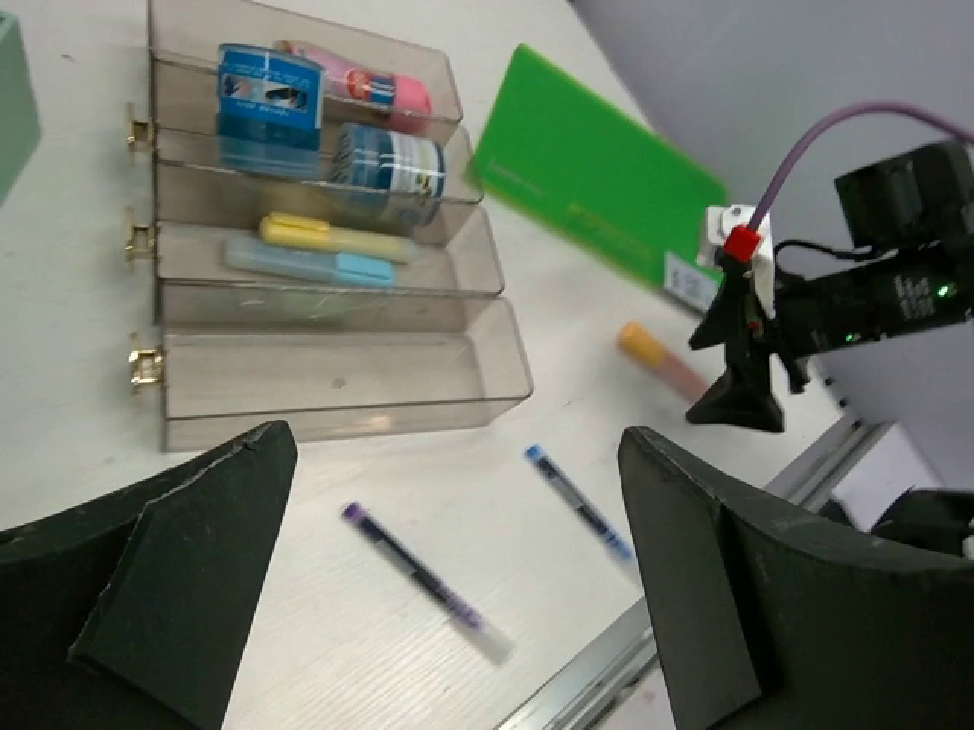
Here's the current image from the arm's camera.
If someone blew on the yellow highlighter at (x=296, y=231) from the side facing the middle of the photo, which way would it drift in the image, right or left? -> left
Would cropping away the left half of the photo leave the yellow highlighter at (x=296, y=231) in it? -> no
